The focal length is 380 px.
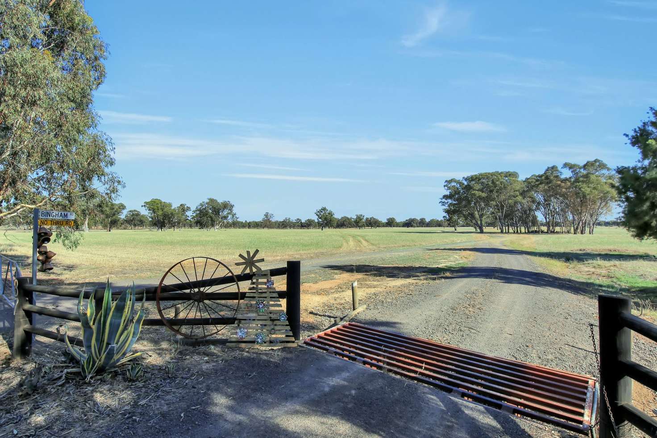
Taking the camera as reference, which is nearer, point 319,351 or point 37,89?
point 319,351

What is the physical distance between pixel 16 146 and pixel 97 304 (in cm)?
1283

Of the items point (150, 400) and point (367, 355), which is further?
point (367, 355)

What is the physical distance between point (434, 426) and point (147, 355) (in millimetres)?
3838

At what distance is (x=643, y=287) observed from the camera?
16781 mm

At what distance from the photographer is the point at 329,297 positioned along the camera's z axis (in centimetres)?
1170

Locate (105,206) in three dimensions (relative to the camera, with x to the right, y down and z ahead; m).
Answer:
(-11.65, -0.66, 19.64)

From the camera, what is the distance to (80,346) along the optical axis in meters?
4.82

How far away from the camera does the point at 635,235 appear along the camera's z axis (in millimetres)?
18703

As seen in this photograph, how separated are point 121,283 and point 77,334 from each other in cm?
926

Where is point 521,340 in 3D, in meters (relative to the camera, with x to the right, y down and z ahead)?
(3.59, 2.27, 7.01)

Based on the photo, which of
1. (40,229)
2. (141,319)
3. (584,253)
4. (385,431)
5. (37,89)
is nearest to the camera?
(385,431)

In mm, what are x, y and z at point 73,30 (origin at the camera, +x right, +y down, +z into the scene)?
(-11698, -8684, 17297)

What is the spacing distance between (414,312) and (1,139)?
51.6 feet

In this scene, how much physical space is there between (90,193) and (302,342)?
17.3m

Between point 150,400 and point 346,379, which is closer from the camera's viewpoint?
point 150,400

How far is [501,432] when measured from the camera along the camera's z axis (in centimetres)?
362

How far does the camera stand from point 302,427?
11.6 ft

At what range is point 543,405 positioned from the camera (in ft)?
13.9

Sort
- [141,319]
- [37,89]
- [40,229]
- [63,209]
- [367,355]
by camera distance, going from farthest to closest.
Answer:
1. [63,209]
2. [37,89]
3. [40,229]
4. [367,355]
5. [141,319]

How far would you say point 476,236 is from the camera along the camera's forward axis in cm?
7819

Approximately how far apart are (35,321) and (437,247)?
38.3m

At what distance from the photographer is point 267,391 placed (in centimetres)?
430
